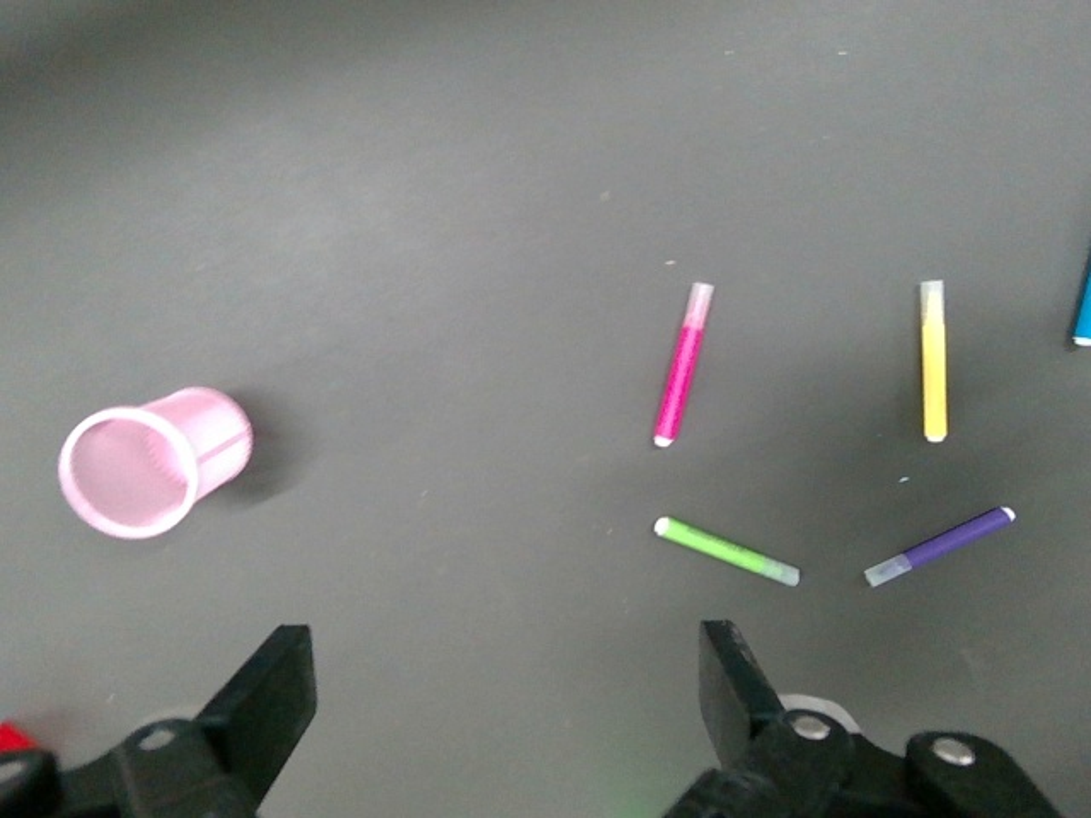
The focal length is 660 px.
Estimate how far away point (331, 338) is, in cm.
52.3
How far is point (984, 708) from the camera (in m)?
0.608
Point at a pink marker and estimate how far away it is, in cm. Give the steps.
Pixel: (682, 365)
Endpoints: (661, 448), (704, 283)
Size in pixels = sqrt((704 - 661)**2 + (448 - 283)**2) = 171 px
True size ~ 13.5 cm
Distance = focal length * true size / size in pixels = 660 * 13.5 / 171 = 52.1 cm
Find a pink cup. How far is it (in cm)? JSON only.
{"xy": [154, 460], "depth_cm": 53.0}
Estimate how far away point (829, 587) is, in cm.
57.9
